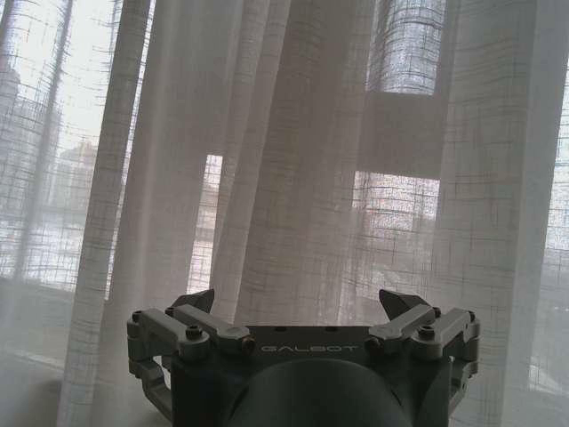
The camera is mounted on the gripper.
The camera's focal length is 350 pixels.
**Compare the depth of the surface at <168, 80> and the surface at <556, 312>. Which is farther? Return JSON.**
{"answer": "surface at <168, 80>"}

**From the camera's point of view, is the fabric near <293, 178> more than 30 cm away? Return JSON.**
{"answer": true}

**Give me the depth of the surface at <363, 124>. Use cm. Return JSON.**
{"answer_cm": 39.3}

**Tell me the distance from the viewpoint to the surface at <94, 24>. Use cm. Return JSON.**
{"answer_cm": 52.9}

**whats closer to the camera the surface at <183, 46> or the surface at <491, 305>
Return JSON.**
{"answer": "surface at <491, 305>"}

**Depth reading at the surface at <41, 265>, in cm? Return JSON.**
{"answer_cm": 47.0}

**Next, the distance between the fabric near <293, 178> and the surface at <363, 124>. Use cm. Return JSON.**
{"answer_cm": 10.1}

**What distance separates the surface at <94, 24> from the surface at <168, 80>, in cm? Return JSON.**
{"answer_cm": 19.2}

